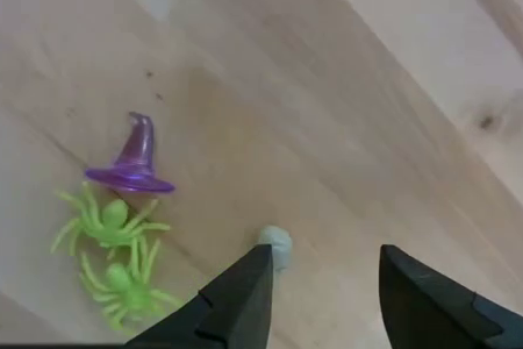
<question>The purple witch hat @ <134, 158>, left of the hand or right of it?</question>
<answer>left</answer>
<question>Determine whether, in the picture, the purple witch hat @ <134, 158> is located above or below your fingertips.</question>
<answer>above</answer>
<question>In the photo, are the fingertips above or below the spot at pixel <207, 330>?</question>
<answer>above</answer>
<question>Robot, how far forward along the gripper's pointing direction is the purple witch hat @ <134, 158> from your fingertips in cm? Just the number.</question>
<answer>1.3</answer>
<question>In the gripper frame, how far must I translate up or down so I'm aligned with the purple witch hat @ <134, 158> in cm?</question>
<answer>2.9 up</answer>
